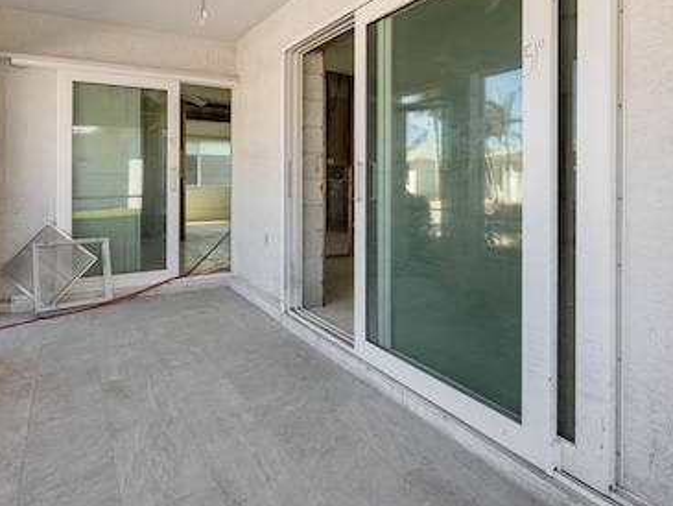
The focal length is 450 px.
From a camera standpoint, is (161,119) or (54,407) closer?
(54,407)

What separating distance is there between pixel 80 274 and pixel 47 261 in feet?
1.00

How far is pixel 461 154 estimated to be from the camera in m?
1.91

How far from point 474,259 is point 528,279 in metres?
0.33

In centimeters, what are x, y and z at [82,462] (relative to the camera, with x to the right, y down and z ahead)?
(-97, 79, 194)

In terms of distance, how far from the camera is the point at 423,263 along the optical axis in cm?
223

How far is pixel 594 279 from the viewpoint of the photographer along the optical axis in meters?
1.44

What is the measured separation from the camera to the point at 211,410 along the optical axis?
2320 mm

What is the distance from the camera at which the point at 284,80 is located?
3.40 meters

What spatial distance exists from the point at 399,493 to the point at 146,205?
3806mm

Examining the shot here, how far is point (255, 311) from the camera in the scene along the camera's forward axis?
3953 millimetres

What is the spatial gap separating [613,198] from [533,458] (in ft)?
3.19

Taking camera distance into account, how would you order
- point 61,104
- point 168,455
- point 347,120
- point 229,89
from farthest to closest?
point 347,120 → point 229,89 → point 61,104 → point 168,455

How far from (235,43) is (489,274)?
3976mm

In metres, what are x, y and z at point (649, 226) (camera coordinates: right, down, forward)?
(0.95, -0.09, 1.31)

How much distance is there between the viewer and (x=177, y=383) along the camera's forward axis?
2.61 metres

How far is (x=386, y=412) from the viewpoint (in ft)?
7.43

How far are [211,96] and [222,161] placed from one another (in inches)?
192

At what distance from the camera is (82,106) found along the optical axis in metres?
4.18

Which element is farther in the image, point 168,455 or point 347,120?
point 347,120

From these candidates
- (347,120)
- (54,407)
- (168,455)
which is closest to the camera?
(168,455)

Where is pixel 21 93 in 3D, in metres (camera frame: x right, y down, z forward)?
(-2.67, -1.39, 3.95)

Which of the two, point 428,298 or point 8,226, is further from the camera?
point 8,226
